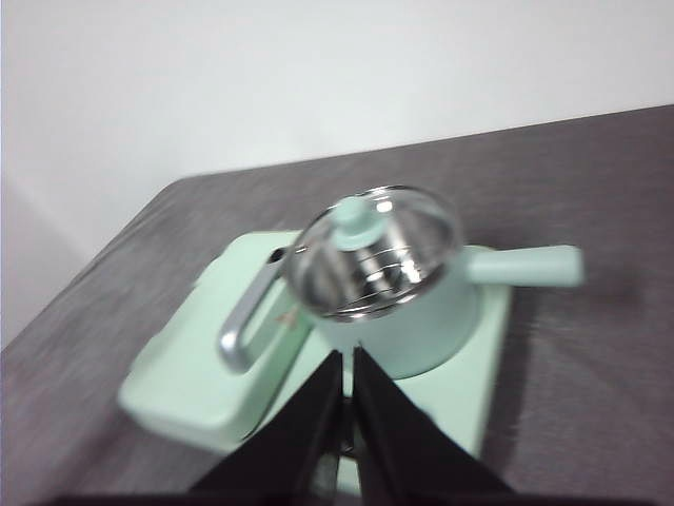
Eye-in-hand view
[request] Estimate the distance between the camera and the point at (566, 284).
[reply] 0.349 m
[request] What distance separates the point at (357, 240) from the camera?
[reply] 0.377 m
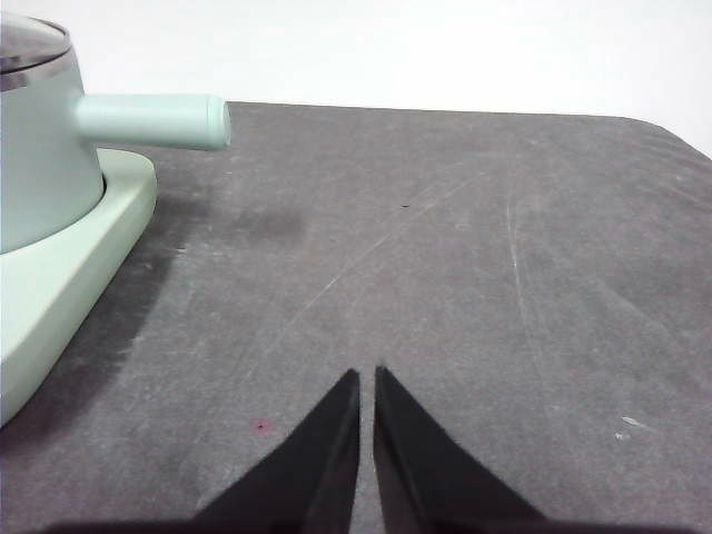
[request] Estimate the distance between the camera and the point at (606, 374).
[reply] 0.295 m
[request] What distance separates the point at (350, 260) from the camera?
[reply] 0.379 m
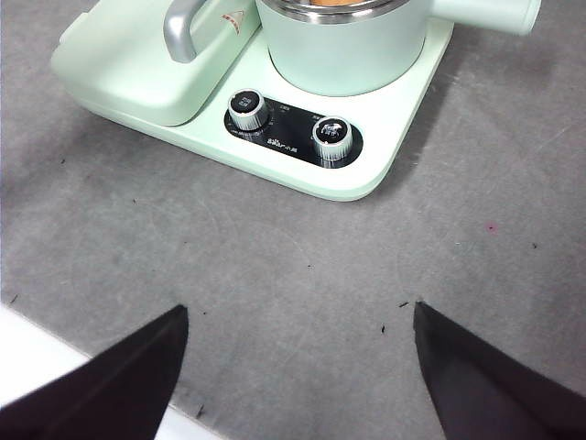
[request] Estimate the distance between the camera and the point at (494, 416).
[reply] 0.080 m
[request] What distance separates the point at (287, 159) from the camera?
[reply] 0.362 m
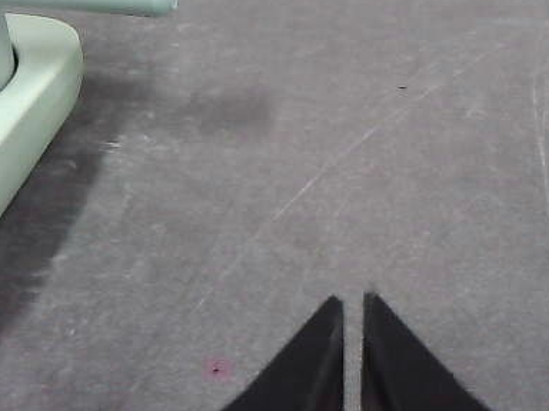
[request] Estimate the distance between the camera and the point at (532, 271).
[reply] 0.299 m
[request] What distance separates the point at (286, 274) from the camera?
[reply] 0.300 m
